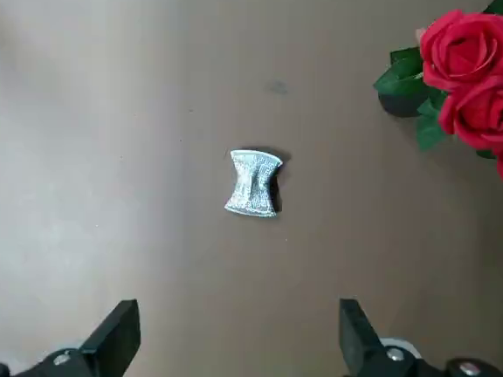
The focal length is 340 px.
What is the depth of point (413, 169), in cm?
62.0
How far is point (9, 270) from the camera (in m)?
0.663
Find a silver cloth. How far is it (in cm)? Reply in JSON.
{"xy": [256, 166], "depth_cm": 61.7}
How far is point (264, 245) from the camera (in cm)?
64.5
